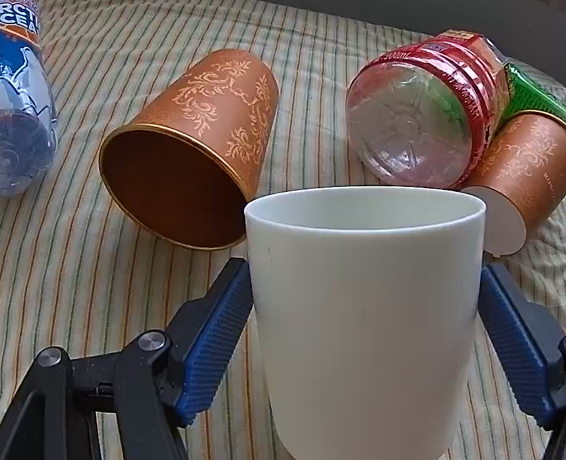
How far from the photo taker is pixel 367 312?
0.275 feet

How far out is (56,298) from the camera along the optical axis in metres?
0.154

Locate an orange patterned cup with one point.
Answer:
(195, 147)

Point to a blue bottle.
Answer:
[1, 99]

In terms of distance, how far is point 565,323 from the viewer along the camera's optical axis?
19.3 centimetres

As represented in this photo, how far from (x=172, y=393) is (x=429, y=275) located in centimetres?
6.3

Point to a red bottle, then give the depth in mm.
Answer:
(422, 112), 172 mm

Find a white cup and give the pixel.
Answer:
(364, 333)

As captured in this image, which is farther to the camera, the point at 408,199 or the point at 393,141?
the point at 393,141

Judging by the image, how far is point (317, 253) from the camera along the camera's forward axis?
8.3cm

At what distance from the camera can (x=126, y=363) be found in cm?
7.6

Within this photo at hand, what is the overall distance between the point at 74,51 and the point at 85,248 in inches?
5.89

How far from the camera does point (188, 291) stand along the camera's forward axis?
0.171 meters

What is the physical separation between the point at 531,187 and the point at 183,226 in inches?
7.17

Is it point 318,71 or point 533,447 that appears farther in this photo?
point 318,71

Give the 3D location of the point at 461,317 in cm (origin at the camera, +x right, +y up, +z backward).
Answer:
(4.6, -2.5, -9.1)

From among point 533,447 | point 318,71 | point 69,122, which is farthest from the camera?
point 318,71

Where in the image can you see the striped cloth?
(23, 302)

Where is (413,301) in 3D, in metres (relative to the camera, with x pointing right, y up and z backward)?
(0.029, -0.017, -0.083)

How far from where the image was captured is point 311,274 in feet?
0.281

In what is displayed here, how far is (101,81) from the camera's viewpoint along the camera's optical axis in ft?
0.701

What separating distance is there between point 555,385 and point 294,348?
6.4 cm
